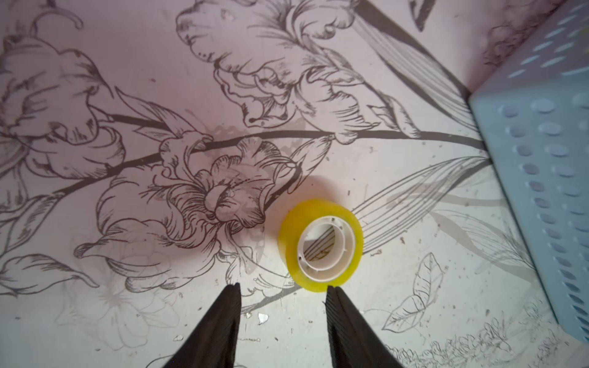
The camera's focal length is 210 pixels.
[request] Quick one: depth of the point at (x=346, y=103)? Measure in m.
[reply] 0.129 m
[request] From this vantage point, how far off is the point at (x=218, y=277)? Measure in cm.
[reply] 11.9 cm
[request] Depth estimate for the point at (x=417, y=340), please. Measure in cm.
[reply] 16.6 cm
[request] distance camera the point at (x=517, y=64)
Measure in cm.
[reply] 13.5 cm
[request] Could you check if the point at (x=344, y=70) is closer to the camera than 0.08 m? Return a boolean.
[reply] false
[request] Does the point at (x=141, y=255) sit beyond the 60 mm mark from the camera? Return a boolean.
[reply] true
